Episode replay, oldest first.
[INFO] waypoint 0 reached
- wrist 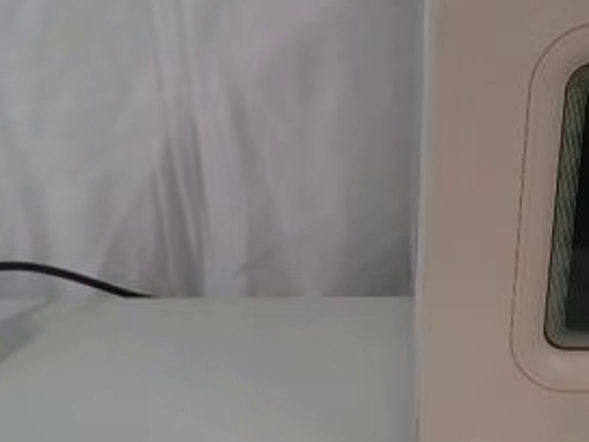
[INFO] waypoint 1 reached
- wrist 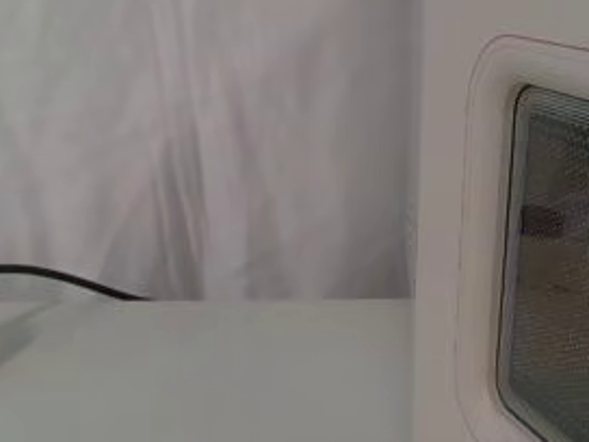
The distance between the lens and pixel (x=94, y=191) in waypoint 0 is sixty-eight centimetres.
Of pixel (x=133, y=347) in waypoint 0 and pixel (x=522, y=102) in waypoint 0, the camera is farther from pixel (x=133, y=347) in waypoint 0.
